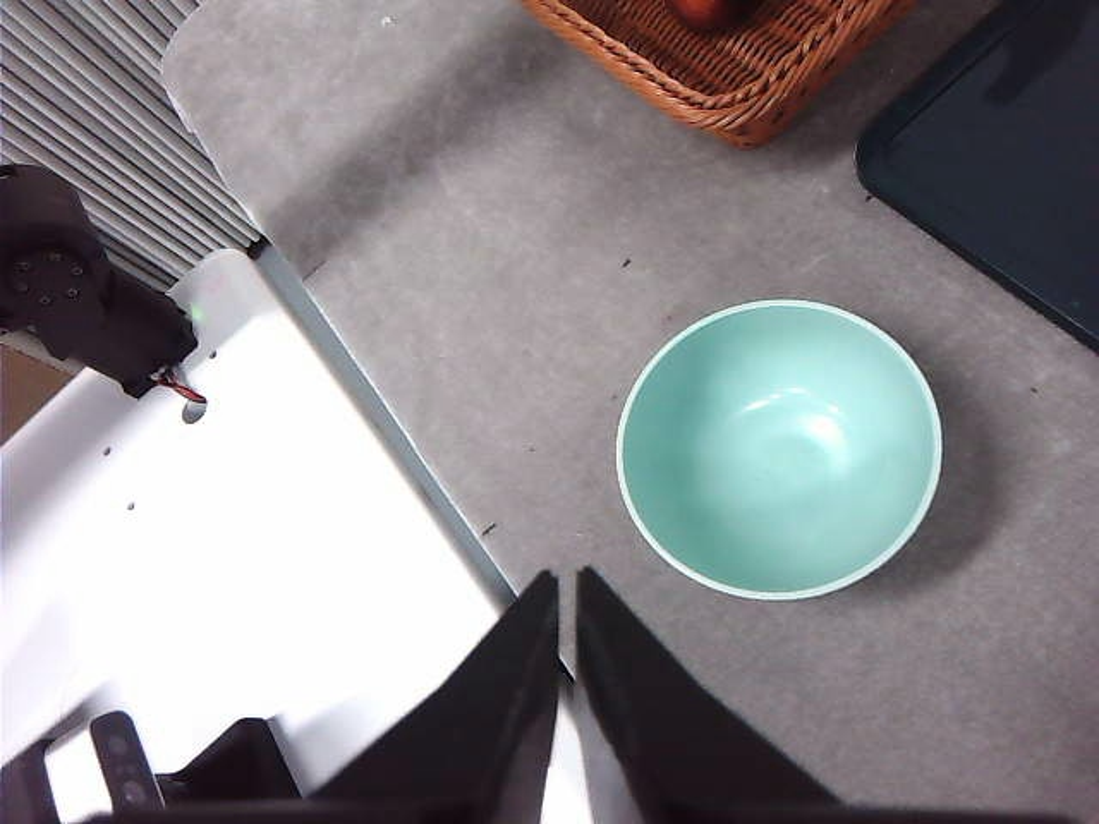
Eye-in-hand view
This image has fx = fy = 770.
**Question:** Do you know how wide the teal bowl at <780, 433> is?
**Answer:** Approx. 11.7 cm.

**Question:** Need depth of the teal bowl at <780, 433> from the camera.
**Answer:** Approx. 34.6 cm.

